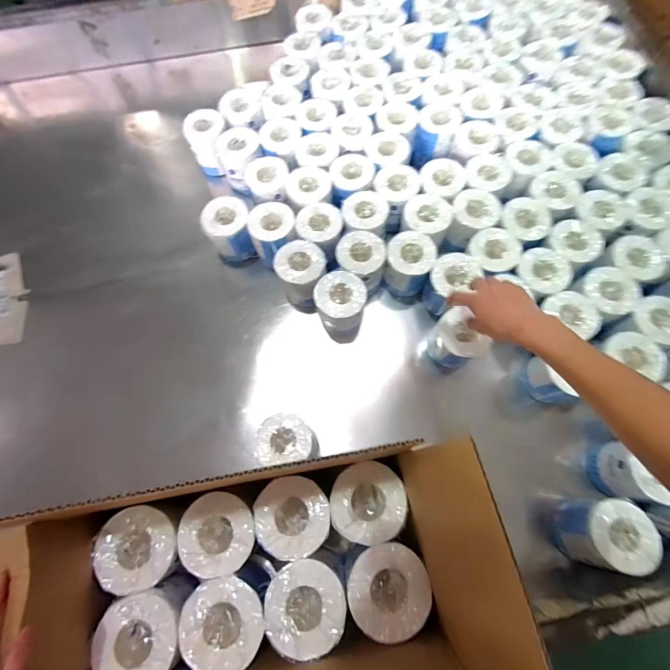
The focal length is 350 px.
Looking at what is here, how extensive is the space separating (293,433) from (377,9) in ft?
3.583

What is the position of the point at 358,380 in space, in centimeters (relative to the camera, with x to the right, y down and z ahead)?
(5.8, 11.2, 86.8)

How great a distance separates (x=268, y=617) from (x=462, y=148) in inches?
35.33

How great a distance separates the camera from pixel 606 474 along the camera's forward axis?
23.56 inches

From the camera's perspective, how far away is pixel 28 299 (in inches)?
31.51

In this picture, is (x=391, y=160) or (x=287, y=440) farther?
(x=391, y=160)

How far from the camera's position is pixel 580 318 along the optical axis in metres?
0.638

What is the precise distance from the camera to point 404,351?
85.0 centimetres

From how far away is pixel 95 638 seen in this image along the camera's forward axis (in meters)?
0.400

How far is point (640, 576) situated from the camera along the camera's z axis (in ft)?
1.639

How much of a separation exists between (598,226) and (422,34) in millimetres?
651

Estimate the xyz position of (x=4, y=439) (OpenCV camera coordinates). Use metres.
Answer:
(-0.735, 0.233, 0.787)

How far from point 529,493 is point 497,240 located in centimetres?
49.6

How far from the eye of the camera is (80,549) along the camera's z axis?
16.21 inches

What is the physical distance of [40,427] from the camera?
82.9cm

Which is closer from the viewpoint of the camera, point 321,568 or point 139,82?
point 321,568

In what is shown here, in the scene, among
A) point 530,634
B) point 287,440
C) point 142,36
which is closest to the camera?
point 530,634

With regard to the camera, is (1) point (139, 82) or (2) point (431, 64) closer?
(2) point (431, 64)

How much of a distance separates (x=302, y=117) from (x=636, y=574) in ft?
3.384

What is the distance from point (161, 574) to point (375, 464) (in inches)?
11.41

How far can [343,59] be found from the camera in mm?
876

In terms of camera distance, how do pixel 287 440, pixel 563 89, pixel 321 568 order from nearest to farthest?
1. pixel 321 568
2. pixel 287 440
3. pixel 563 89

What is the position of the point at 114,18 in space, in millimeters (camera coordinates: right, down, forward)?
(-577, -827, 925)
